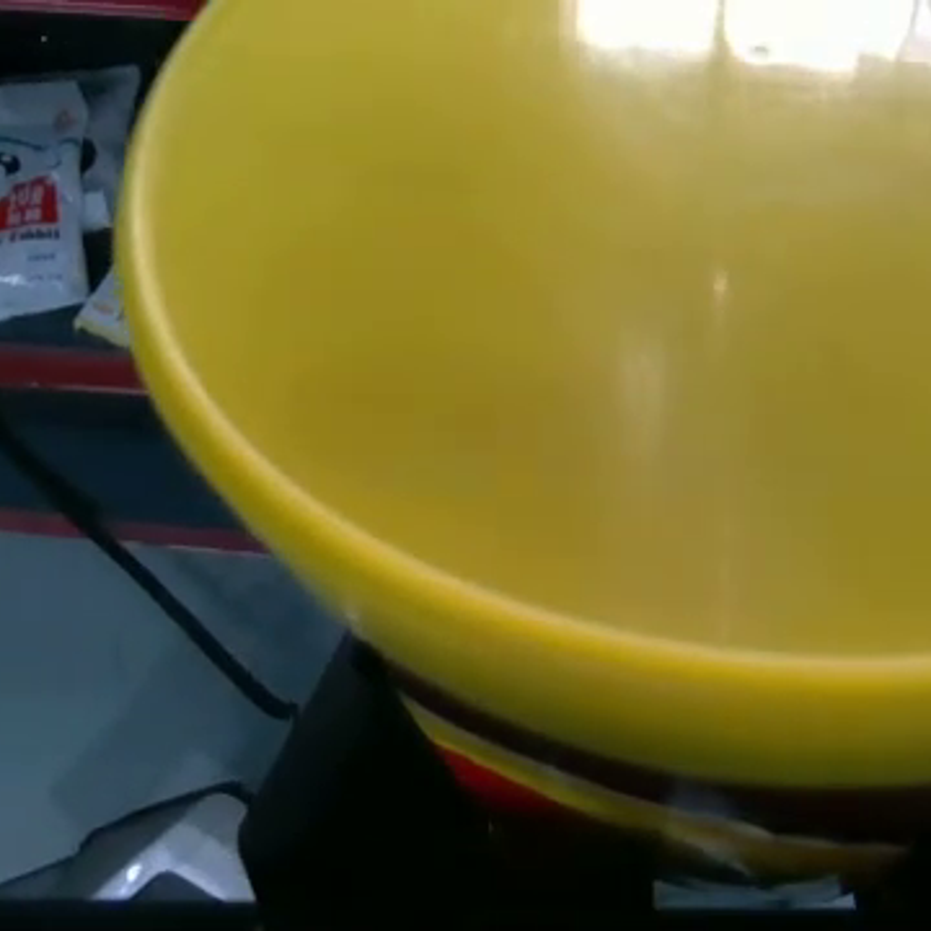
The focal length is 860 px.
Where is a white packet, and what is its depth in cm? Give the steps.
Pixel: (6, 128)
Edge pixels: (1, 87), (21, 314)
Apparent size = √((21 - 1)² + (314 - 87)²) = 228 px
Real size ≈ 21.2 cm
Distance = focal length · real size / apparent size = 860 · 21.2 / 228 = 80.0 cm
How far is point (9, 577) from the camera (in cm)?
117.2
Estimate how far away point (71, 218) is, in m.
0.750
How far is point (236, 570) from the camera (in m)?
1.167
